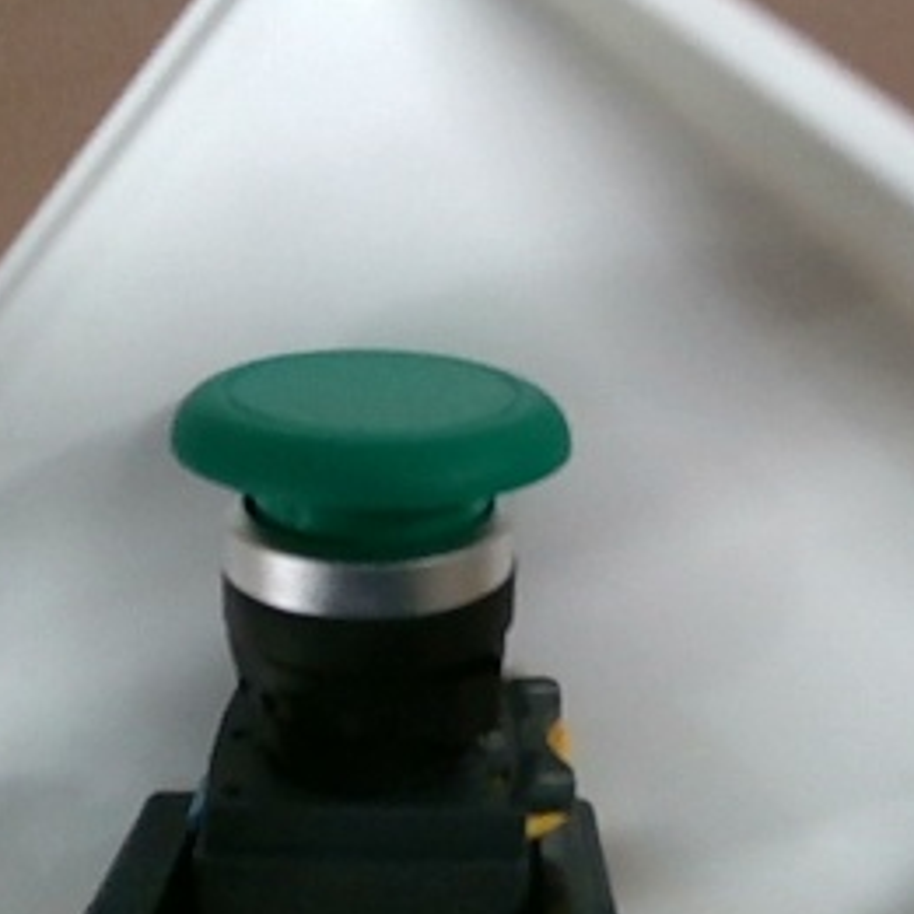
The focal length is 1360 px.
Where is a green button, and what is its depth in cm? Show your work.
Position in the image: (362, 453)
Opposite edges: (176, 455), (565, 455)
Size in pixels = 565 − 176 = 389 px
True size ≈ 3.8 cm
Depth = focal length × true size ÷ size in pixels = 1360 × 3.8 ÷ 389 = 13.3 cm
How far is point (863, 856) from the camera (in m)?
0.18
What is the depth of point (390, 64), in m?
0.16
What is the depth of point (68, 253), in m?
0.16
